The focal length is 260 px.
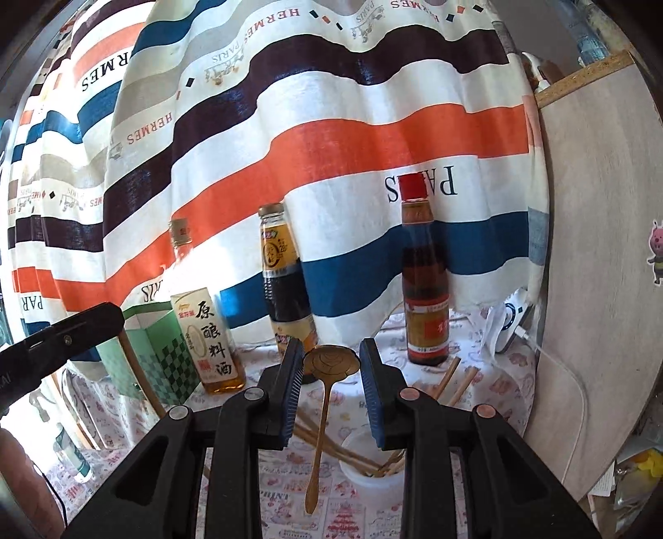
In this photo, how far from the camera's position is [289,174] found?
0.247 metres

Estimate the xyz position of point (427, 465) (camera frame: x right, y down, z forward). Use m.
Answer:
(0.024, 0.047, 0.049)

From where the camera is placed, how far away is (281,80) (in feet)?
0.690

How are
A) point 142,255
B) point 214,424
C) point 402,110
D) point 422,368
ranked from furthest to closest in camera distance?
1. point 142,255
2. point 422,368
3. point 402,110
4. point 214,424

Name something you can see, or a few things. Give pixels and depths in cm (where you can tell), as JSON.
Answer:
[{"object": "white cup", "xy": [368, 452]}, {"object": "brass spoon", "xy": [329, 364], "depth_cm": 12.0}]

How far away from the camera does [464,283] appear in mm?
288

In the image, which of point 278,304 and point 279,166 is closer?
point 279,166

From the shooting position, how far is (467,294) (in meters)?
0.290

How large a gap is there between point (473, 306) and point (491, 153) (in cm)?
20.0

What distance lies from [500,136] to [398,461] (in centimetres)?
41.9

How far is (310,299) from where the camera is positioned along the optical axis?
295 mm

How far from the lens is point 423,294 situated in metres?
0.310

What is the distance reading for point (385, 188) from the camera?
314mm

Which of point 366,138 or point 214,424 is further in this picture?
point 366,138

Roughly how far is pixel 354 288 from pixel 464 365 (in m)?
0.196

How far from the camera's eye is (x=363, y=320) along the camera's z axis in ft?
0.933

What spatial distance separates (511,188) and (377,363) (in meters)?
0.301

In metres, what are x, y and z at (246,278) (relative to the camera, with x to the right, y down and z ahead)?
(-0.121, -0.002, 0.348)
